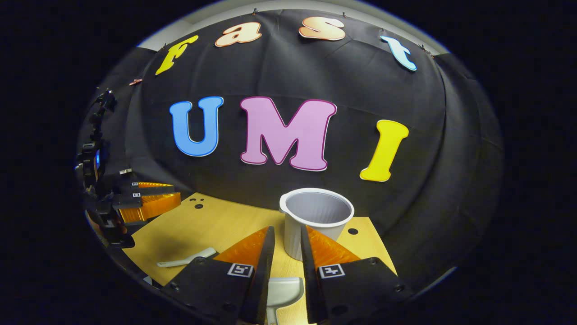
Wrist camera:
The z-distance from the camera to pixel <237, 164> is 60.4 cm.
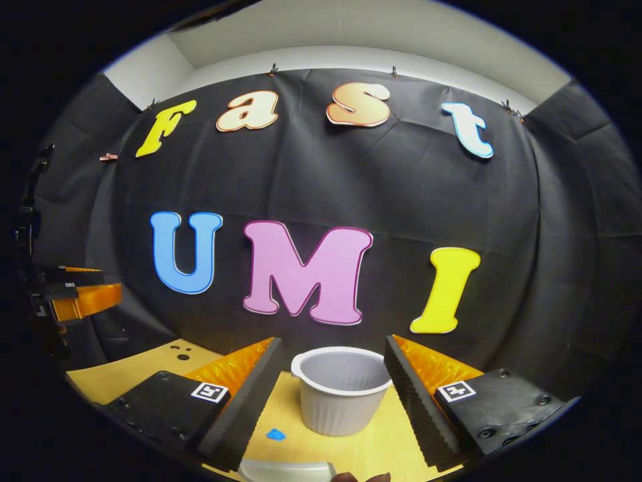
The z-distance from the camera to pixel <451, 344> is 54.3 cm.
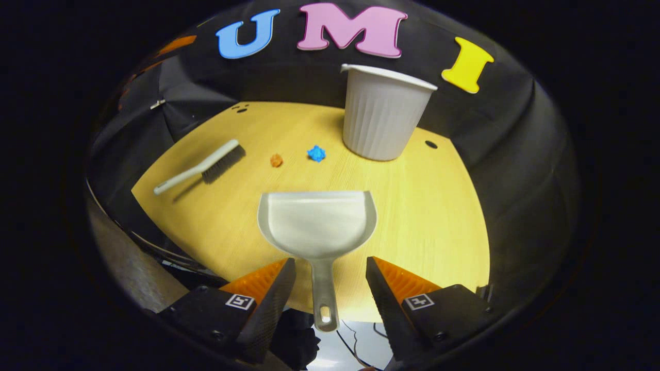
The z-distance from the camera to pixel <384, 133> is 35.8 cm.
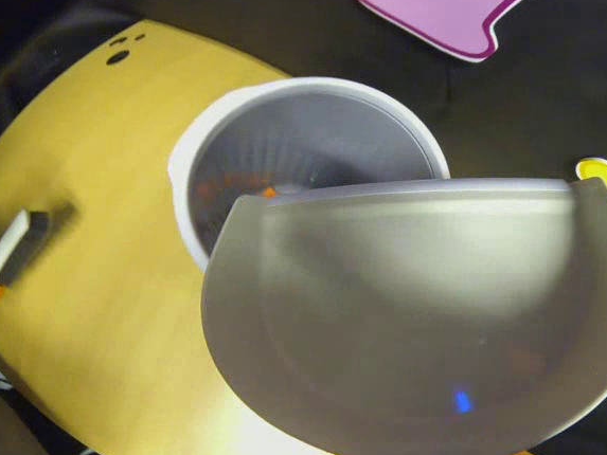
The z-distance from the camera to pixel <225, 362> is 14.2 cm.
